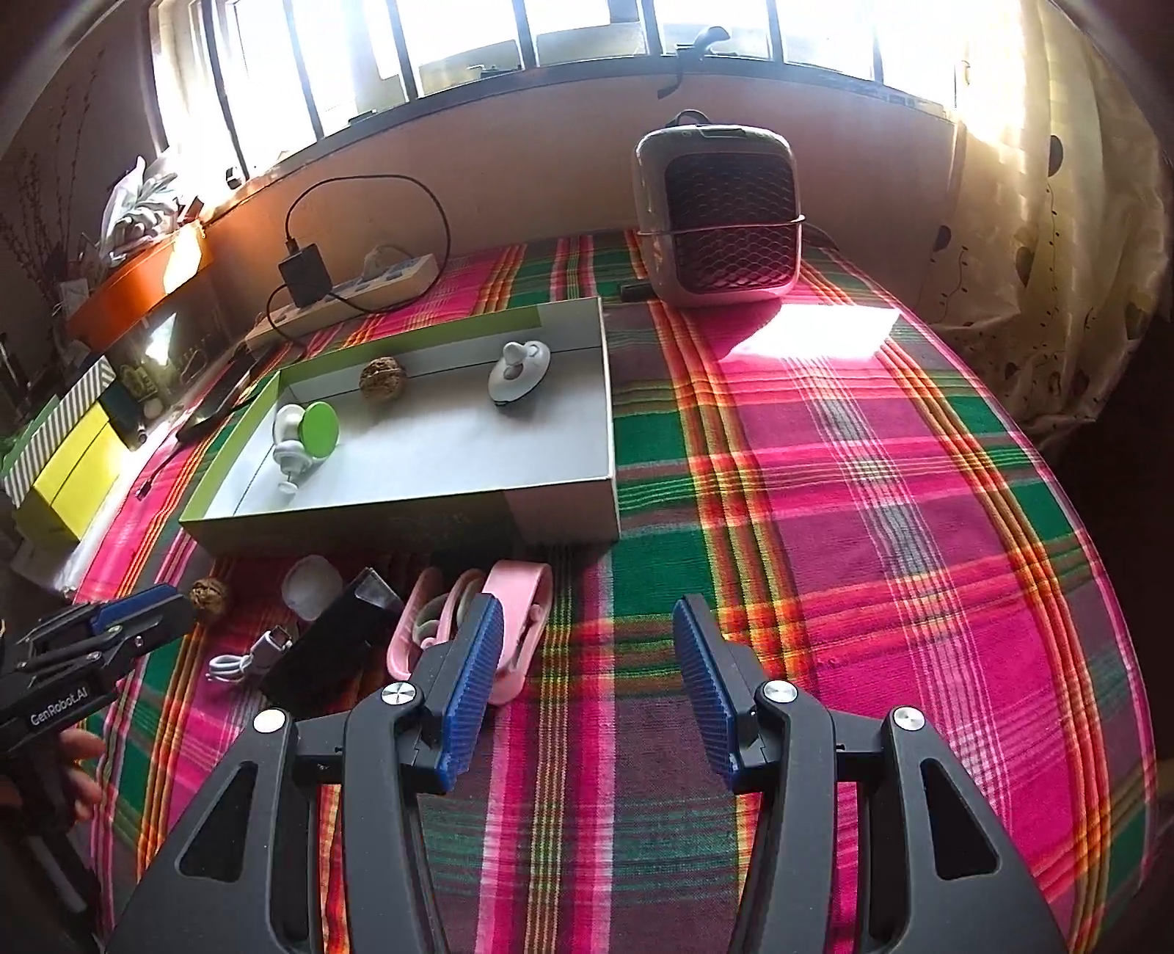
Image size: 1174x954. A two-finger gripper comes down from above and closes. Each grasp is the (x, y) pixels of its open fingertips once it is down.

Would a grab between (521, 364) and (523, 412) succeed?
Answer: Yes

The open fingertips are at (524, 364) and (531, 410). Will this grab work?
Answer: Yes

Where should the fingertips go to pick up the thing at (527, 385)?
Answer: [[475, 394], [569, 374]]

